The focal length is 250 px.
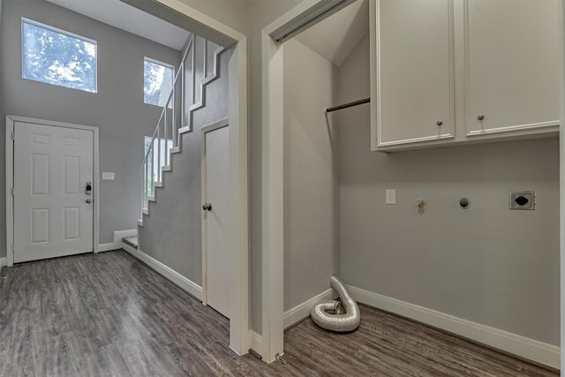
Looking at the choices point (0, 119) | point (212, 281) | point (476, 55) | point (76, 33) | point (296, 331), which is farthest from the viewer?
point (76, 33)

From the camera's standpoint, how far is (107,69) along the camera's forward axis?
14.4 ft

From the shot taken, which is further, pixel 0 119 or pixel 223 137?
pixel 0 119

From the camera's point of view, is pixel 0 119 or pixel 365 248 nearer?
pixel 365 248

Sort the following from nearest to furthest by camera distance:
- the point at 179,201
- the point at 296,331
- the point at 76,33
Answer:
the point at 296,331 < the point at 179,201 < the point at 76,33

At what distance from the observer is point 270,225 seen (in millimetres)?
1642

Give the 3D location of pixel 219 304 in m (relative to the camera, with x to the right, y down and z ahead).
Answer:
(-0.57, 1.05, 2.29)

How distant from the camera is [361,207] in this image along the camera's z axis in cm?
247

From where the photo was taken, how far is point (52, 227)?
12.8 ft

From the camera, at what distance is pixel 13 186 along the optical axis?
141 inches

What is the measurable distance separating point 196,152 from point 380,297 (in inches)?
89.6

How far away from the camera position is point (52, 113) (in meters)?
3.90

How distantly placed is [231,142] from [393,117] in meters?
1.25

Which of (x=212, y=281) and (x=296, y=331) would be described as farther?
(x=212, y=281)

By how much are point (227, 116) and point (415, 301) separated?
2.25 meters

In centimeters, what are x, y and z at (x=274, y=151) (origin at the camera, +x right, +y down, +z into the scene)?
(-5, -24, 164)

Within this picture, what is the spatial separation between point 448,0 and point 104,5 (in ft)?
15.7

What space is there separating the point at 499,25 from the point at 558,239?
136cm

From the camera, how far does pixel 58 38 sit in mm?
4055

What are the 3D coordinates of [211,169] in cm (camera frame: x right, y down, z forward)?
(-66, -18, 233)

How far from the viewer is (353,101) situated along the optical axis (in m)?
2.50

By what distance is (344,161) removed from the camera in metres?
2.58

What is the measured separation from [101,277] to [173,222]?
117 centimetres
